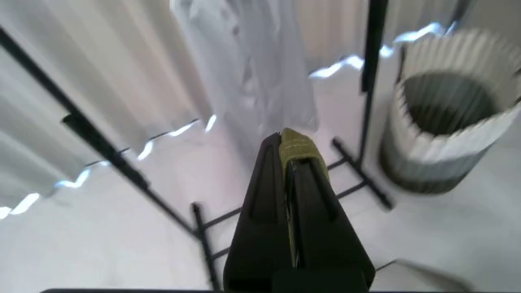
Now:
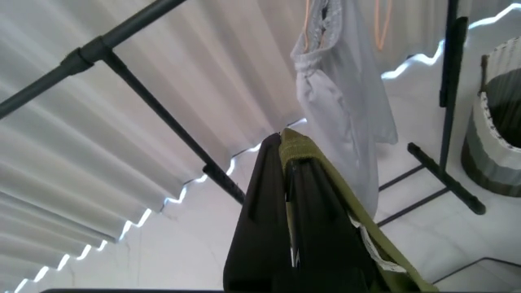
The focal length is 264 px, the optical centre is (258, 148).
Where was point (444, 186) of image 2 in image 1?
[360, 181]
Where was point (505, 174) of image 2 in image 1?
[412, 169]
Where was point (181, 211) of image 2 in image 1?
[77, 197]
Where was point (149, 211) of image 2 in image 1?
[36, 195]
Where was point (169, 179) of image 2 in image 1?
[67, 158]
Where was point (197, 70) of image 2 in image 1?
[105, 23]
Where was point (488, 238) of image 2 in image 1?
[394, 234]
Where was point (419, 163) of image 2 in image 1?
[341, 157]
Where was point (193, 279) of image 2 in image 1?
[76, 278]
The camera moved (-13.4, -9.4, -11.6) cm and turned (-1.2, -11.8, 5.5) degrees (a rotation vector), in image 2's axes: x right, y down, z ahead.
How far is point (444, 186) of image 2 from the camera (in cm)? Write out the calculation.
Same point in image 1: (360, 181)
Lens distortion: small
Corrected for the turn = (360, 181) rotated by (1.2, 11.8, -5.5) degrees = (431, 165)
Disparity in y = 165 - 186 = -21 px
Pixels from centre = 165 - 148 = 17 px
Depth = (focal length · move down - pixels from centre · move ahead) / disparity = (264 · (-9.4) - 17 · (-11.6)) / (-21) = (-2481.6 - (-197.2)) / (-21) = -2284.4 / (-21) = 108.8 cm
